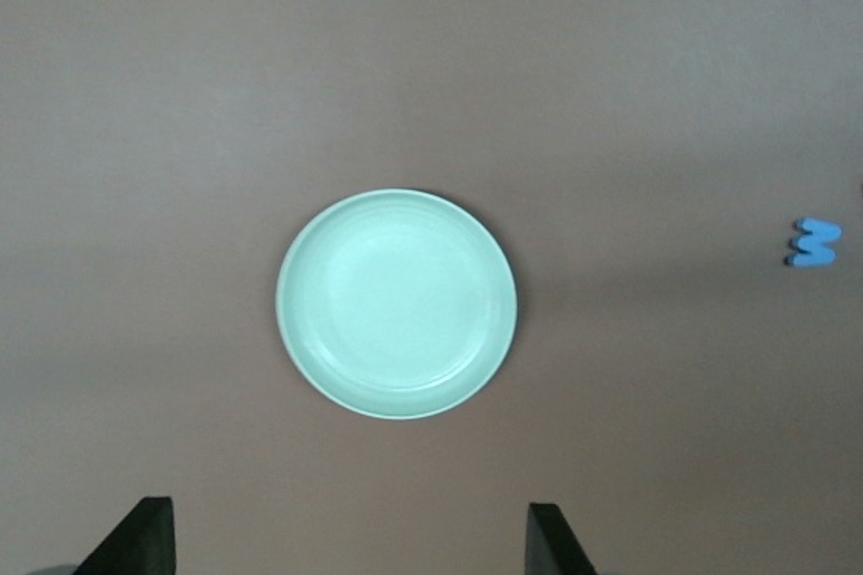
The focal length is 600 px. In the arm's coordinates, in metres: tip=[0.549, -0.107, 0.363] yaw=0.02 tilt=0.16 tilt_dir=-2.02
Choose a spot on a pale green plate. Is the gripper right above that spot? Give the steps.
Pale green plate: pixel (395, 300)
Spot straight below the gripper: (406, 284)
Error right in the picture ≈ -0.009 m
Error up in the picture ≈ -0.015 m
Picture right, in the arm's axes = (cos(yaw), sin(yaw)) = (cos(0.02), sin(0.02)) = (1.000, 0.020)
Picture up, in the arm's axes = (-sin(yaw), cos(yaw)) = (-0.020, 1.000)
Move = error right × picture right + error up × picture up = -0.009 × (1.000, 0.020) + (-0.015) × (-0.020, 1.000) = (-0.009, -0.015) m
New position = tip + move = (0.549, -0.107) + (-0.009, -0.015) = (0.540, -0.122) m
Length of the move = √((-0.009)² + (-0.015)²) = 0.017 m
Lined up (within 0.02 m)? 0.017 < 0.02, so yes
